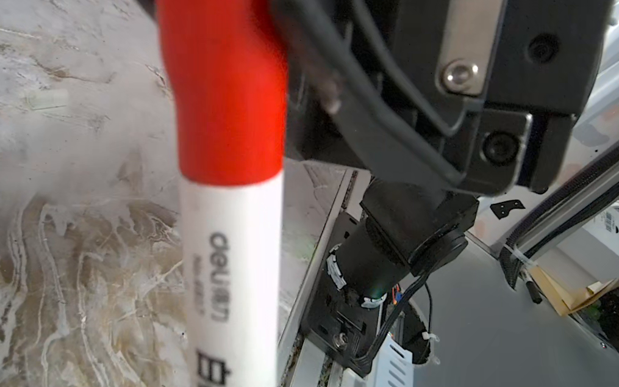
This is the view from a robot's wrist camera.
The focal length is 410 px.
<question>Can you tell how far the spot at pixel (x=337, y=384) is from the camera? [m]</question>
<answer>roughly 0.355 meters</answer>
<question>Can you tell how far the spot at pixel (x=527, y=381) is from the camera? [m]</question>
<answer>roughly 0.539 meters</answer>
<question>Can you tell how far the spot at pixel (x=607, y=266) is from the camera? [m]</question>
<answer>roughly 0.698 meters</answer>
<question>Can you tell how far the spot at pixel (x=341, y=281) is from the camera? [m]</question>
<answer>roughly 0.422 meters</answer>
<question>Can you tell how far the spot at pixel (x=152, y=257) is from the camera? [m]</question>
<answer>roughly 0.321 meters</answer>
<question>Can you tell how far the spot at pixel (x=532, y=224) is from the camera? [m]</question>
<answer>roughly 0.708 meters</answer>
